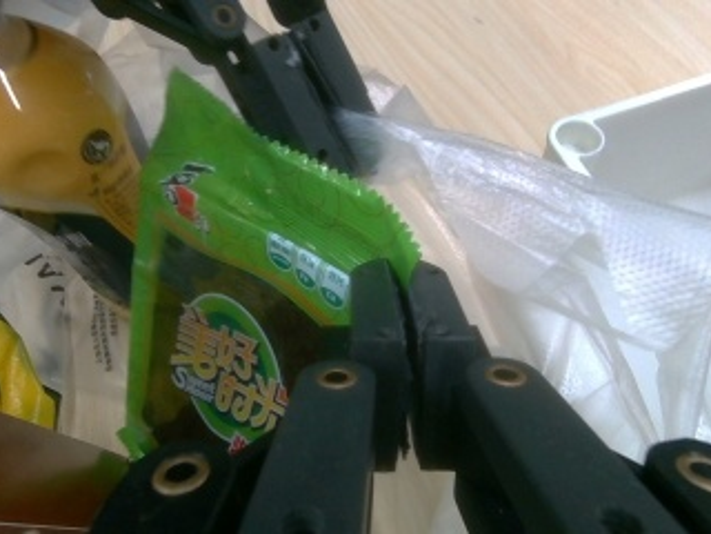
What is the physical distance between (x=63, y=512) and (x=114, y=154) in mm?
107

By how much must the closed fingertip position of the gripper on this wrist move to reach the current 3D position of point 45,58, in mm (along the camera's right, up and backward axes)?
(-97, 66, -24)

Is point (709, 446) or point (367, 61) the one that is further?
point (367, 61)

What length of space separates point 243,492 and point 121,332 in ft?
0.70

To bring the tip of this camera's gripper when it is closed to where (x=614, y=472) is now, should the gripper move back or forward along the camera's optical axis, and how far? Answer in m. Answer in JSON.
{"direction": "back", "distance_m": 0.060}

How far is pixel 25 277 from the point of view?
26.3 cm

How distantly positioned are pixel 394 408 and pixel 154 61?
0.34 m

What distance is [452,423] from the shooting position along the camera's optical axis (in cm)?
7.9

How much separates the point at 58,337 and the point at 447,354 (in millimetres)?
238

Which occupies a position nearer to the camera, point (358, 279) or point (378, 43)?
point (358, 279)

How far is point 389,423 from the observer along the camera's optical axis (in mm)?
79

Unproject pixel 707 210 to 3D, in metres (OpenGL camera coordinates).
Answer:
(0.176, 0.028, -0.241)

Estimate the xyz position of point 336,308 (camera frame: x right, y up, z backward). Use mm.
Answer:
(-4, -9, -106)

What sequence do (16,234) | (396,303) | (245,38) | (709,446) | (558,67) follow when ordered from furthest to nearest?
(558,67) > (16,234) > (245,38) > (396,303) > (709,446)

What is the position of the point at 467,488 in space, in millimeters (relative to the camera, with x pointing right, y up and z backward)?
(17, -34, -75)

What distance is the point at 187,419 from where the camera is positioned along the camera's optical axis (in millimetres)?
164

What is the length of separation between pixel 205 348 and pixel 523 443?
0.11 metres

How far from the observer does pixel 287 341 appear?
4.77 inches

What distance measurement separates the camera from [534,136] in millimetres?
280

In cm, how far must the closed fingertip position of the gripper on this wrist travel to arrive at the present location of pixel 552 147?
10.0

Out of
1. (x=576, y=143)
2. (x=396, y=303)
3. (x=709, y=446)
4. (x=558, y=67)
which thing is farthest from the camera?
(x=558, y=67)

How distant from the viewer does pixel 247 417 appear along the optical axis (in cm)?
14.4

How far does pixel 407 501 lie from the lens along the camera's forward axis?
0.20m

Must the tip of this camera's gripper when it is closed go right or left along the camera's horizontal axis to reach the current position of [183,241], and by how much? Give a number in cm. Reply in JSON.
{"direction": "left", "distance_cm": 5.6}

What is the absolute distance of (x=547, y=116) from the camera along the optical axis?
11.28 inches

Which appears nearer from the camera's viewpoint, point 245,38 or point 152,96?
point 245,38

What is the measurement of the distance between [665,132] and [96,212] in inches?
8.62
